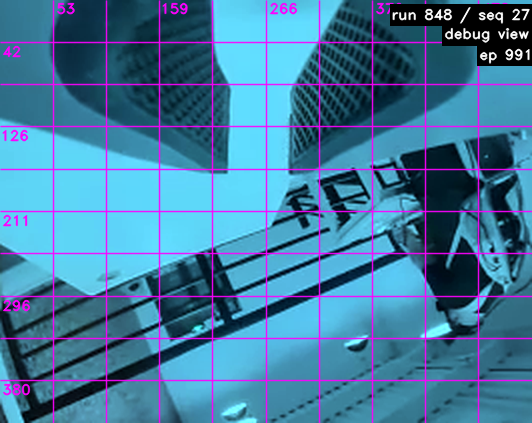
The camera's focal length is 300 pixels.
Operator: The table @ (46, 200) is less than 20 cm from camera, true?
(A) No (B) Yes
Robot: A
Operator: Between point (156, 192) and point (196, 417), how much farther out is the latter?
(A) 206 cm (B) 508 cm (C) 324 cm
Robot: C
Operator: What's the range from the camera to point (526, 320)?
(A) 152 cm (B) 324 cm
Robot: B
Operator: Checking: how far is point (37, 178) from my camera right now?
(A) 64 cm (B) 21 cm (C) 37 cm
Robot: C
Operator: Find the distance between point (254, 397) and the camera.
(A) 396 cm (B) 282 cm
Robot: A
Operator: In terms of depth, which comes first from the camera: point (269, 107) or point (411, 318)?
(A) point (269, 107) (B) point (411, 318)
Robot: A
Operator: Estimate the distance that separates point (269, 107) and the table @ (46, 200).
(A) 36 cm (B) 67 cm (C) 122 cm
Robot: A
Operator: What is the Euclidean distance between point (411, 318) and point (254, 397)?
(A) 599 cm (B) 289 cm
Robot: B
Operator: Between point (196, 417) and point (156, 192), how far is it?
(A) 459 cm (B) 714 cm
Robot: A
